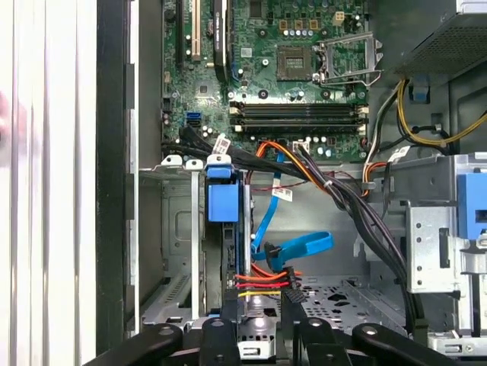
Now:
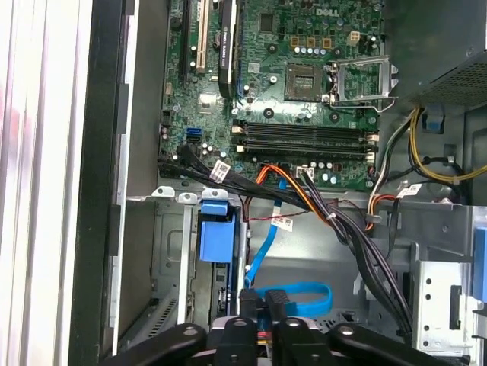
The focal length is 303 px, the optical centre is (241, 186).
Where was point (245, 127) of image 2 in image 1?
[242, 108]
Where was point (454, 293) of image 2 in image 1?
[442, 234]
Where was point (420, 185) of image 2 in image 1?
[408, 147]
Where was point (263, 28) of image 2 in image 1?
[253, 14]
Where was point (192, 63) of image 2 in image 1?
[187, 52]
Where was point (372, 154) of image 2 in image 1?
[363, 125]
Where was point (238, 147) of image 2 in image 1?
[236, 127]
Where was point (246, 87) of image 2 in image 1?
[241, 71]
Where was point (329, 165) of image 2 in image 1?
[323, 139]
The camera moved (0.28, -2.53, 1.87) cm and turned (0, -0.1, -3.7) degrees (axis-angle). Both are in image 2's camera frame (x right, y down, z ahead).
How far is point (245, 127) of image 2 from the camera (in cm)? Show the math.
In image 1: (242, 108)
Lens distortion: small
Corrected for the turn = (242, 108) rotated by (0, 0.1, 3.7) degrees = (248, 108)
Disparity in y = 108 - 127 = -19 px
Pixels from centre = 108 - 186 = -78 px
Depth = (focal length × move down - pixels from centre × move ahead) / disparity = (303 × (-2.53) - (-78) × 1.87) / (-19) = (-766.59 - (-145.86)) / (-19) = -620.73 / (-19) = 32.7 cm
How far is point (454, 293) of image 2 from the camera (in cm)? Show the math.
In image 1: (442, 234)
Lens distortion: small
Corrected for the turn = (442, 234) rotated by (0, 0.1, 3.7) degrees = (439, 247)
Disparity in y = 247 - 293 = -46 px
Pixels from centre = 247 - 186 = 61 px
Depth = (focal length × move down - pixels from centre × move ahead) / disparity = (303 × (-2.53) - 61 × 1.87) / (-46) = (-766.59 - 114.07) / (-46) = -880.66 / (-46) = 19.1 cm
